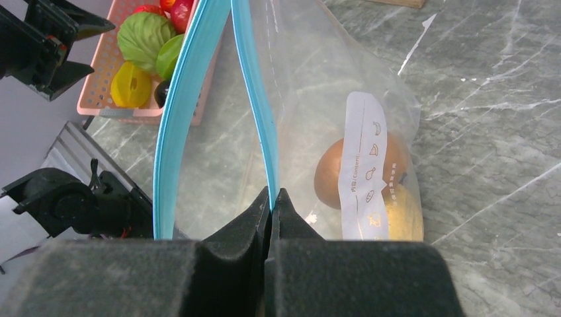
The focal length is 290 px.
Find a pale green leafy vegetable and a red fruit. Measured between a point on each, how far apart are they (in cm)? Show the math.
Pale green leafy vegetable: at (147, 30), depth ≈ 44.6 cm
Red fruit: at (184, 13), depth ≈ 45.9 cm
Offset in the image plane ≈ 6.3 cm
Depth offset = 45.9 − 44.6 = 1.3 cm
Distance = √(offset in the image plane² + depth offset²) = √(6.3² + 1.3²) = 6.4 cm
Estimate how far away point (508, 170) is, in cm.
28.7
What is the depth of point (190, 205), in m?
0.435
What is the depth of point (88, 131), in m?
0.590
